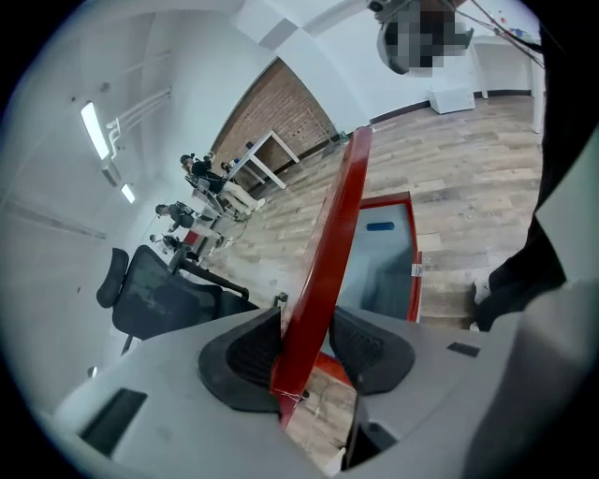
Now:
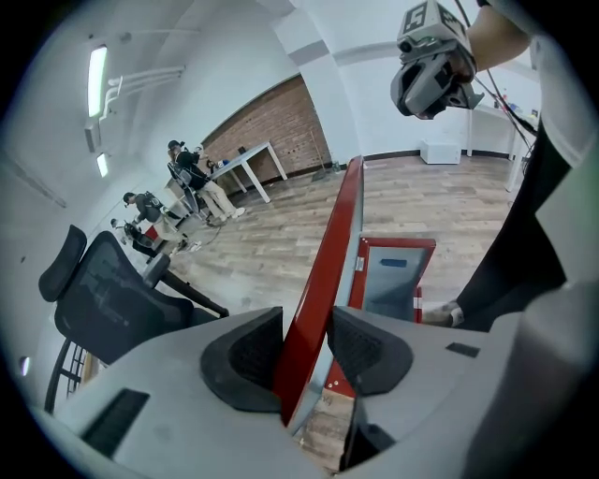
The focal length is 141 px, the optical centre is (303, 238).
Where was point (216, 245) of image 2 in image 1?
[245, 237]
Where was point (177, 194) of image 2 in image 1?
[203, 199]
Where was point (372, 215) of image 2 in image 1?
[385, 180]
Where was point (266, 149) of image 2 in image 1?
[271, 137]
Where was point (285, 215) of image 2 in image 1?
[301, 197]
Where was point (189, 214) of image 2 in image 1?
[219, 215]
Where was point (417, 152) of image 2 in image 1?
[427, 104]
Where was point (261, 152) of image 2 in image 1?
[267, 142]
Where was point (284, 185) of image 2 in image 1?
[297, 168]
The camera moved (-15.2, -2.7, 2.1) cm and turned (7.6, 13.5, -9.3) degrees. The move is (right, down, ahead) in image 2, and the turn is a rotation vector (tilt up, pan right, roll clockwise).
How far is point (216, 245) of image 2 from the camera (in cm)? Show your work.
In image 1: (245, 237)
Lens distortion: too large to triangulate
Depth by eye ≈ 186.1 cm
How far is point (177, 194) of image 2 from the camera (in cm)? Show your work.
In image 1: (203, 199)
Lens distortion: too large to triangulate
Depth by eye ≈ 385.0 cm
